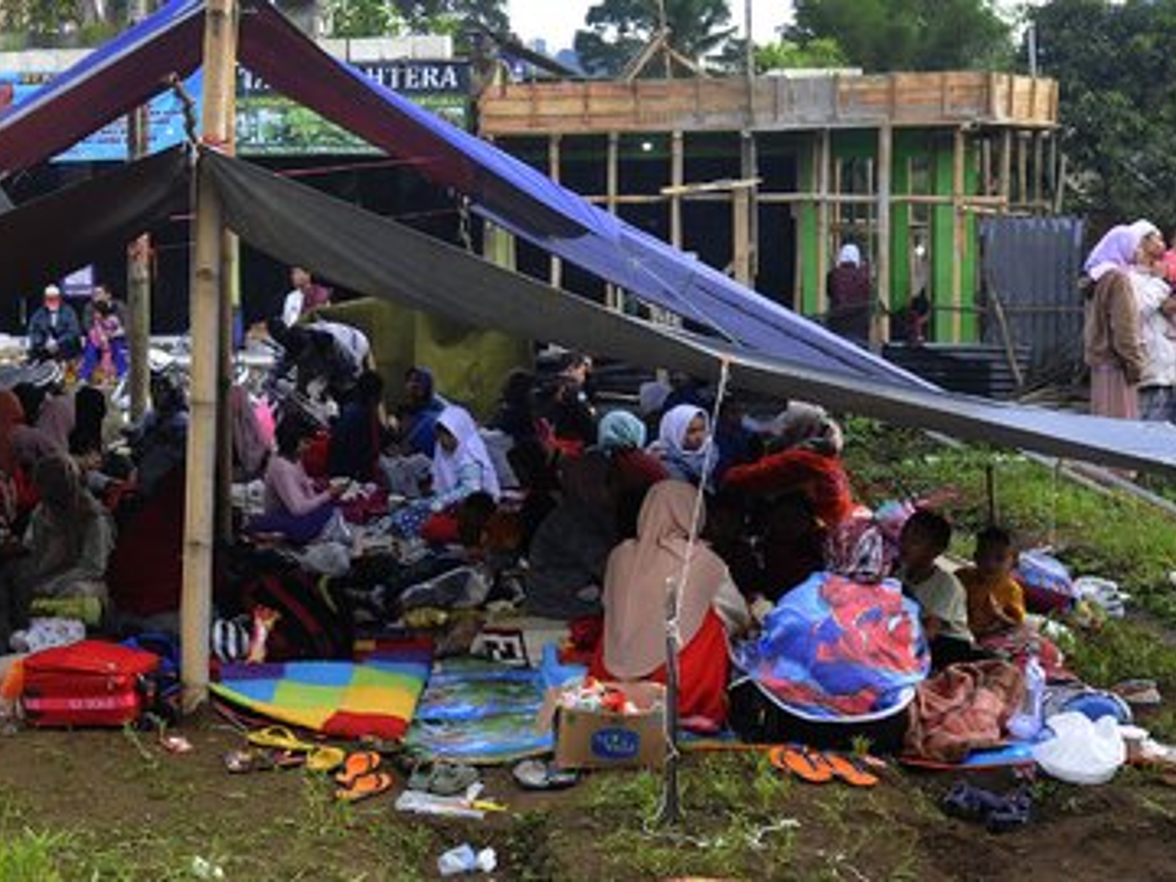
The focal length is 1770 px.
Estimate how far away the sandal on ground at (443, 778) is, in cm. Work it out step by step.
Edges: (409, 775), (479, 782)
Actual size ≈ 21.2 cm
Size in the image = √((479 - 409)² + (782 - 775)²) = 70 px
Distance from the camera = focal length · actual size / size in the image = 1770 · 21.2 / 70 = 536.1 cm
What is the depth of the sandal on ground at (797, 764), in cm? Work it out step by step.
Edges: (767, 753), (834, 775)
Actual size ≈ 20.9 cm
Size in the image = √((834 - 767)² + (775 - 753)²) = 71 px
Distance from the camera = focal length · actual size / size in the image = 1770 · 20.9 / 71 = 521.0 cm
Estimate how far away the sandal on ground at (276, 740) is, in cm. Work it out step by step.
Edges: (244, 734), (317, 746)
Actual size ≈ 24.1 cm
Size in the image = √((317 - 244)² + (746 - 734)²) = 74 px
Distance from the camera = focal length · actual size / size in the image = 1770 · 24.1 / 74 = 576.4 cm
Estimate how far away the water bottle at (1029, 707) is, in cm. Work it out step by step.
Edges: (1036, 661), (1014, 741)
Actual size ≈ 26.8 cm
Size in the image = √((1036 - 1014)² + (741 - 661)²) = 83 px
Distance from the camera = focal length · actual size / size in the image = 1770 · 26.8 / 83 = 571.5 cm
